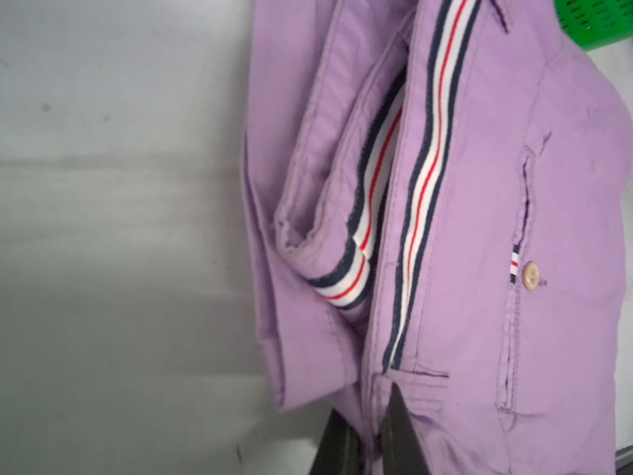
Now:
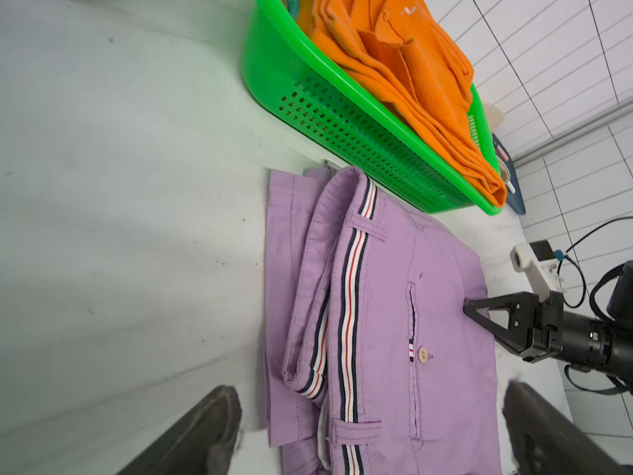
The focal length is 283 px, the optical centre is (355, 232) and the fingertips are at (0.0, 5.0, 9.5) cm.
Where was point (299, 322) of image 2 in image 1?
[325, 125]
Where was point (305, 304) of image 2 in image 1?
[340, 93]
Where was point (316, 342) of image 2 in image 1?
[361, 182]
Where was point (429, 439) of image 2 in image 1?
[525, 413]
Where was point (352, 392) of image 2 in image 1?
[407, 315]
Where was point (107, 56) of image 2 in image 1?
out of view
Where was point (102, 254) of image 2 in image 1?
out of view
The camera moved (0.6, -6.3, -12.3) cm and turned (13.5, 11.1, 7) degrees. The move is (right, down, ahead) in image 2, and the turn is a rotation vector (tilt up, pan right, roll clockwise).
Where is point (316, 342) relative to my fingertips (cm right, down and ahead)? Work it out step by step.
Match in image 1: (361, 182)
Lens distortion: small, but non-square pixels can throw off triangulation
Depth ≈ 20.1 cm
Right of the camera ≈ -2.8 cm
Down from the camera ≈ 7.3 cm
From the fingertips = (right, down, depth) - fingertips = (-2.8, 7.3, 20.1) - (0.0, 5.0, 9.5) = (-2.8, 2.3, 10.6) cm
Between the fingers? no
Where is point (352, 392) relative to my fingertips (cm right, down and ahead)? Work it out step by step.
Match in image 1: (407, 315)
Lens distortion: small
Without the rotation = (407, 315) rotated by (-13.5, -11.1, -7) degrees = (369, 387)
Disparity in x = 369 - 352 = 17 px
Pixels from centre = 369 - 355 = 14 px
Depth = (focal length · move right - pixels from centre · move ahead) / disparity = (283 · 0.6 - 14 · (-12.3)) / 17 = (169.8 - (-172.2)) / 17 = 342 / 17 = 20.1 cm
Right of the camera ≈ -0.2 cm
Down from the camera ≈ 10.7 cm
From the fingertips = (right, down, depth) - fingertips = (-0.2, 10.7, 20.1) - (0.0, 5.0, 9.5) = (-0.2, 5.7, 10.6) cm
Between the fingers? no
